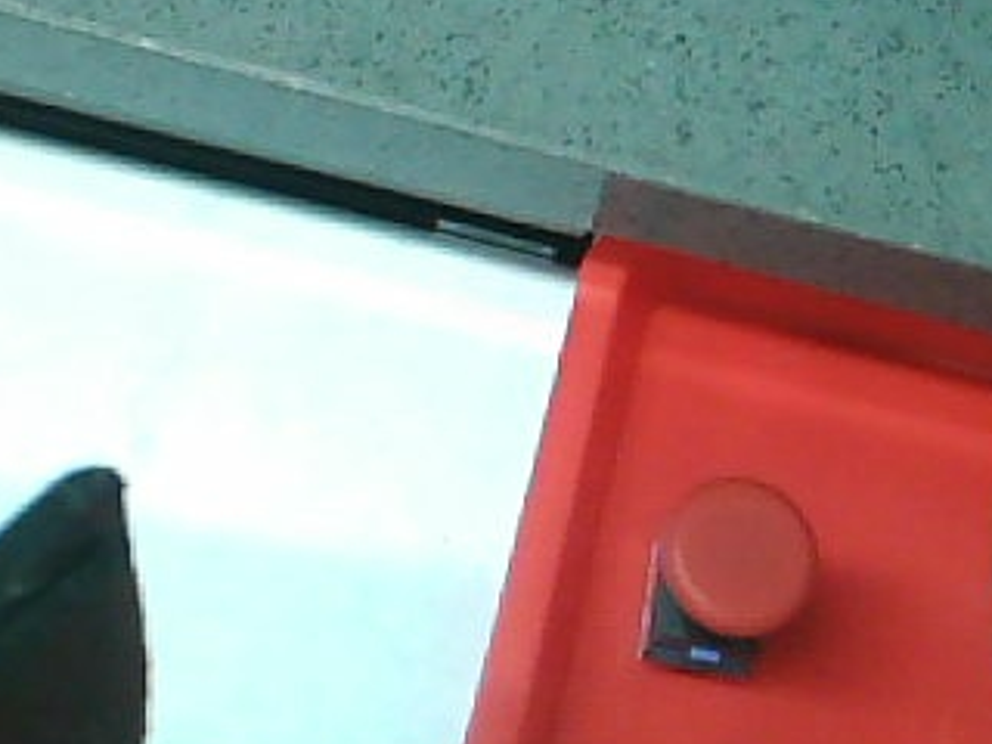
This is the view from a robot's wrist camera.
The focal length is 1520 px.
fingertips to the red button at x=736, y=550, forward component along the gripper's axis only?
Roughly 8 inches ahead of the tips.
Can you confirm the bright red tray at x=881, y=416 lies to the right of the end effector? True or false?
true
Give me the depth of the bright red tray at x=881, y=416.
It's roughly 19 inches from the lens.
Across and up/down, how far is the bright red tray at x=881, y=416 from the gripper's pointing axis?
The gripper should go 4 inches right and 7 inches down.
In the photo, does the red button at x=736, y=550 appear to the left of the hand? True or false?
false
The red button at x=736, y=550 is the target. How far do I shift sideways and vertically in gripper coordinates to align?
In the gripper frame, pointing the fingers straight at the red button at x=736, y=550 calls for a shift of 2 inches right and 6 inches down.
